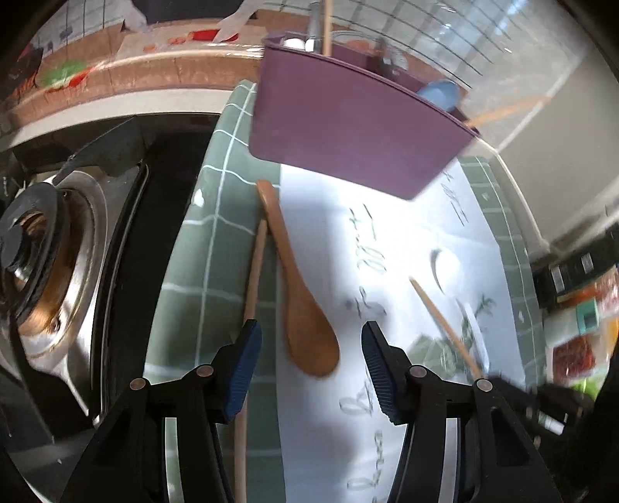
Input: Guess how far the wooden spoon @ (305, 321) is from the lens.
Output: 145 millimetres
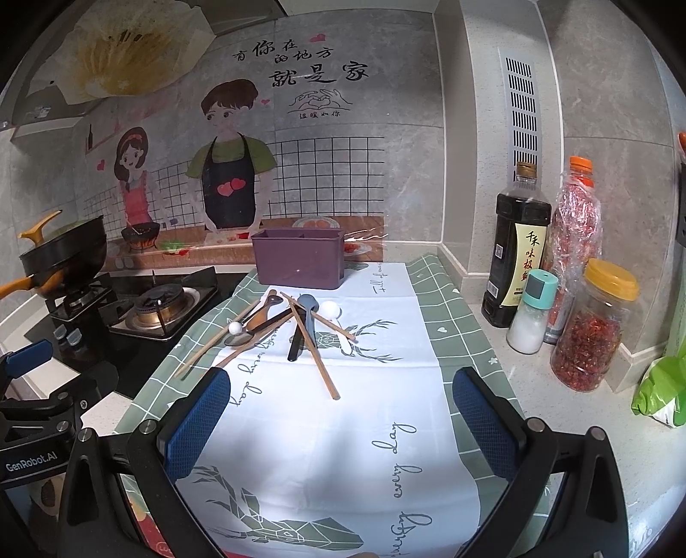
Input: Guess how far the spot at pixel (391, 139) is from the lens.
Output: 525 millimetres
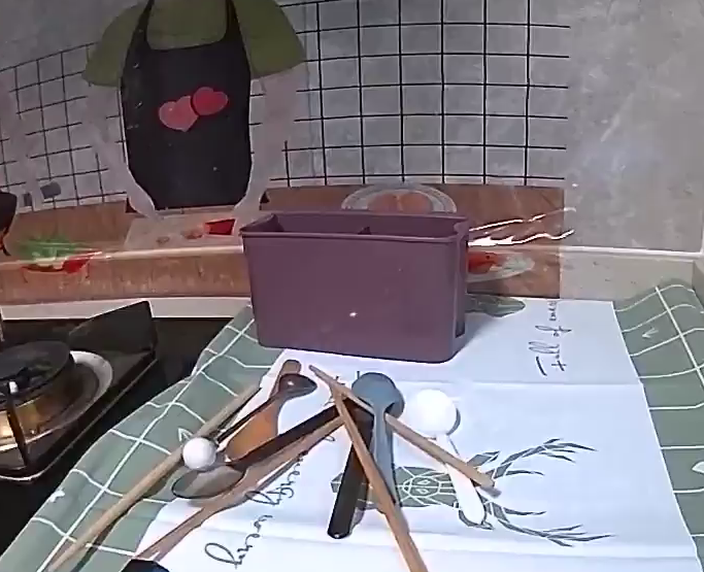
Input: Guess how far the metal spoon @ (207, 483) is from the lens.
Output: 362 millimetres
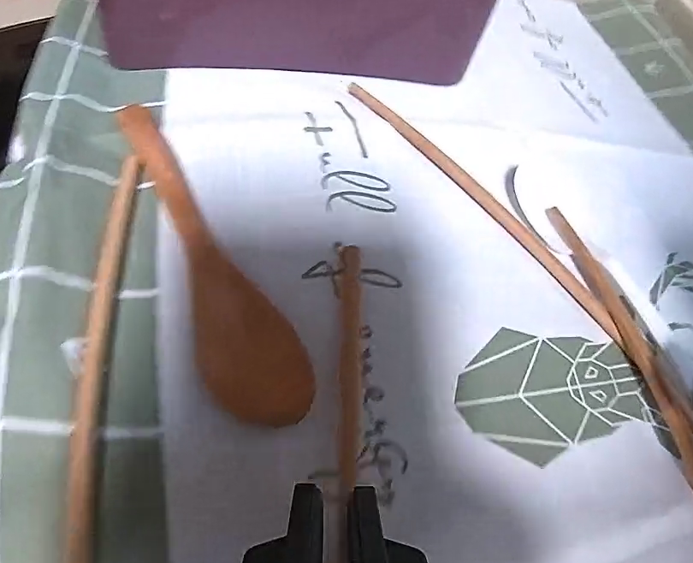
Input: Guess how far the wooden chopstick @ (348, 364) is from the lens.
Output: 160 millimetres
